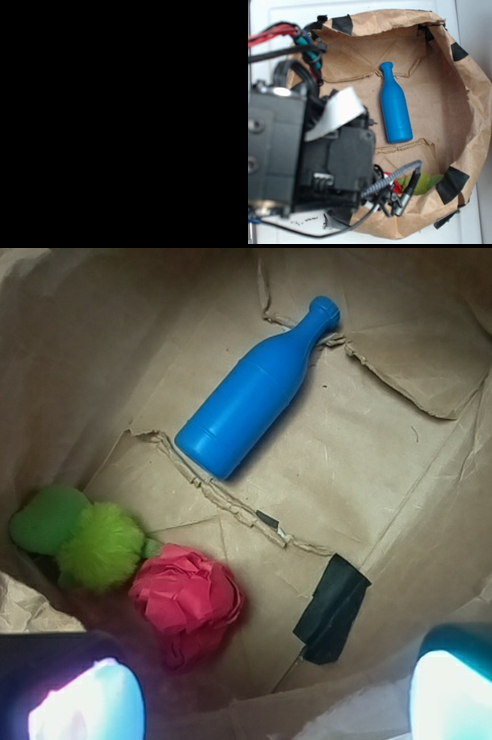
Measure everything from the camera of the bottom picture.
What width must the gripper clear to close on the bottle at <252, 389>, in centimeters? 3.3 cm
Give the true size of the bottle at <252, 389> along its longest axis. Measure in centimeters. 11.0 cm
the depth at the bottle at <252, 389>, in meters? 0.184 m
